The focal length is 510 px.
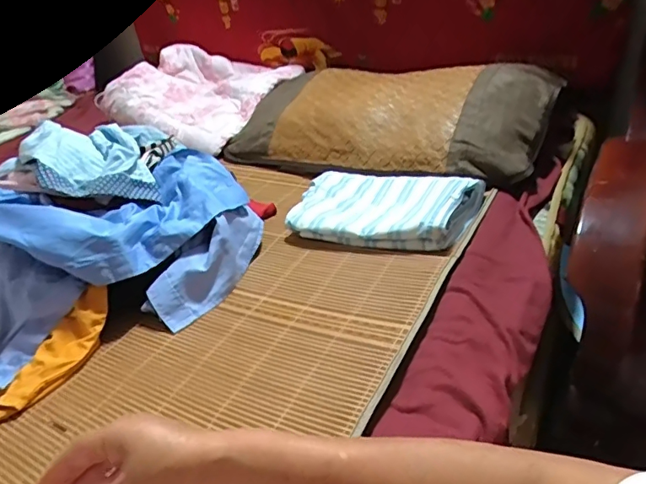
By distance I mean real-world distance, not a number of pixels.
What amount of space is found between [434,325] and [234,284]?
296 mm

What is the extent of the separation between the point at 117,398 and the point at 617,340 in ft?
1.822

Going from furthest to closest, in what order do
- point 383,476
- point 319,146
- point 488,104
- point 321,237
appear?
1. point 319,146
2. point 488,104
3. point 321,237
4. point 383,476

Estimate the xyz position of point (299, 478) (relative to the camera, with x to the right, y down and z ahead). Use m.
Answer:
(-0.016, 0.161, 0.344)

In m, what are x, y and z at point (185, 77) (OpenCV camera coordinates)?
(-0.383, -0.456, 1.410)

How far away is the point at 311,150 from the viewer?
0.997 meters

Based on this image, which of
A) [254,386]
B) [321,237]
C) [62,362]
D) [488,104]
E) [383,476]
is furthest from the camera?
[488,104]

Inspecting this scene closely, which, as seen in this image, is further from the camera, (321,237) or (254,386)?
(321,237)

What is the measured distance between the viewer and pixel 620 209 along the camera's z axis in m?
0.575

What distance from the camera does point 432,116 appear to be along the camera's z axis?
0.912 meters

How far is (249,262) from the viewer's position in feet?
2.507

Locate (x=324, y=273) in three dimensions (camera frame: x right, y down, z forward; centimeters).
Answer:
(0.2, 4.5, 71.6)

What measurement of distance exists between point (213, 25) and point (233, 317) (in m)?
0.969

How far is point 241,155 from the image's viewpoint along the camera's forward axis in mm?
1093

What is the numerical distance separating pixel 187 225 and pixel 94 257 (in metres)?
0.127

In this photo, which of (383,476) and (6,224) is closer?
(383,476)

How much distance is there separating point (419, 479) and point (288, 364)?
0.882 ft

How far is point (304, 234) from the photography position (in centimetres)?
79.7

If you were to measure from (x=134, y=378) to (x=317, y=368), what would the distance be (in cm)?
22.0

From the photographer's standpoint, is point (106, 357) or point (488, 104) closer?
point (106, 357)

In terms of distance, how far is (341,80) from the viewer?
1145 millimetres

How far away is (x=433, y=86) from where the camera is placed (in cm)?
99.0

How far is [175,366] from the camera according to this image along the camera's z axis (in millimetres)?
610
